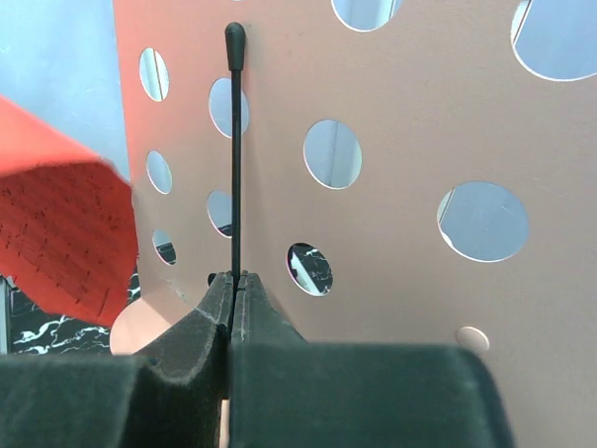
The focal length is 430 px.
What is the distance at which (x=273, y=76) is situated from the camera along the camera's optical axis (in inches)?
4.90

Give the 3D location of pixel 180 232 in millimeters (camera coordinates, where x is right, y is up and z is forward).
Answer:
(-52, -4, 186)

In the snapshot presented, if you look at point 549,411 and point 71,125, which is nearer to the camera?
point 549,411

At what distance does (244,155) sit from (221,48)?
34 mm

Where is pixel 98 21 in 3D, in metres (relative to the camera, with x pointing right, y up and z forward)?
(-0.295, 0.299, 0.607)

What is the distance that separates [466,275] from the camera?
4.27 inches

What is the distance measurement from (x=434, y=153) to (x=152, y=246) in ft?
0.491

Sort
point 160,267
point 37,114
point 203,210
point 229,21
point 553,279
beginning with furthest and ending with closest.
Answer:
point 37,114 → point 160,267 → point 203,210 → point 229,21 → point 553,279

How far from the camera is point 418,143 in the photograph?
0.344 feet

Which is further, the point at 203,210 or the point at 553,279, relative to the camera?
the point at 203,210

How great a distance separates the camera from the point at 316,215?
131 millimetres

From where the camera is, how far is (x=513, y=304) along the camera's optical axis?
103 mm

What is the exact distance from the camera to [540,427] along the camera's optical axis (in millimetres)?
111

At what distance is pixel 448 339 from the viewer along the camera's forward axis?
0.386 feet

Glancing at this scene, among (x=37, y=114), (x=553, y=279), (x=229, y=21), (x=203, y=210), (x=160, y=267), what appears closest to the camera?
(x=553, y=279)

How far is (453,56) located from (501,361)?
0.073 metres

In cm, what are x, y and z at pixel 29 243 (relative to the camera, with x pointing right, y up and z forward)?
(-19.5, -1.4, 29.3)

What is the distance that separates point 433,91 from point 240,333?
0.224 feet

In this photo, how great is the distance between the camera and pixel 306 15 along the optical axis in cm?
11.2

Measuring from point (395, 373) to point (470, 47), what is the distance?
8.1cm

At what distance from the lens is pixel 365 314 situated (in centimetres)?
13.3

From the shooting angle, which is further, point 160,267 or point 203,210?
point 160,267
